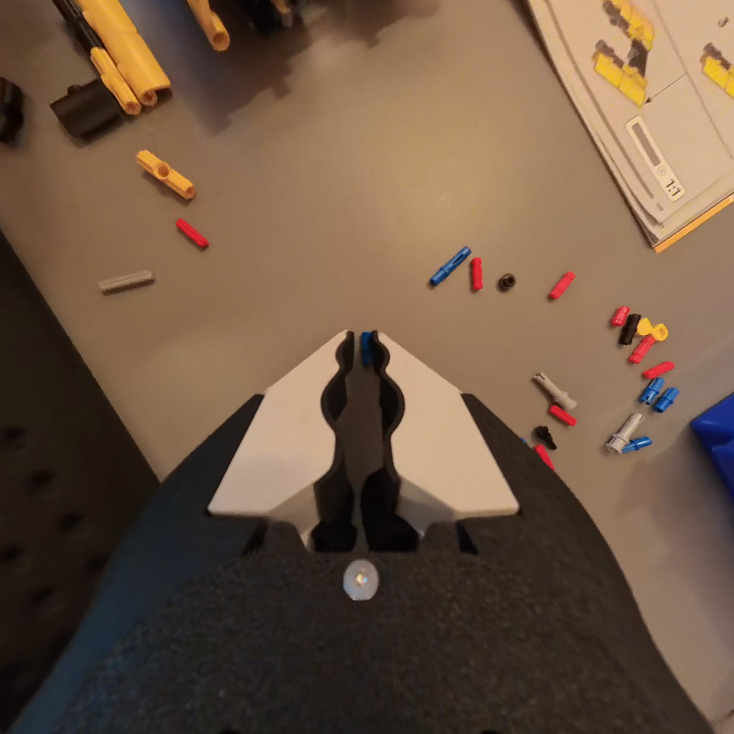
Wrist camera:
[request] Camera-to-point [262, 237] range in millimetres?
[reply] 147 mm
[request] Find the depth of point [667, 52]. (in millimetres)
[reply] 153 mm
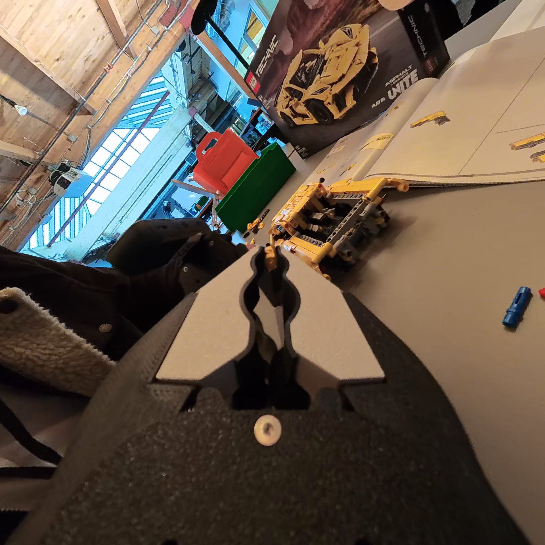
[request] Camera-to-point [459, 146] range in millimetres?
[reply] 220 mm
[request] Find the depth of the table @ [442, 265]. (in millimetres)
[reply] 172 mm
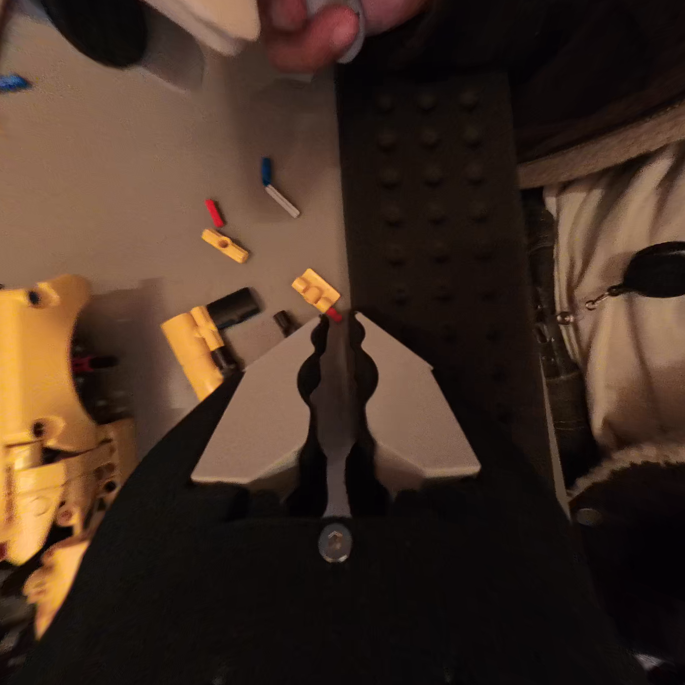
[request] Camera-to-yellow-and-black sub-assembly @ [200, 341] range in millimetres?
[reply] 149 mm
[request] Find the depth of the white axle @ [282, 200]. (in millimetres)
[reply] 162 mm
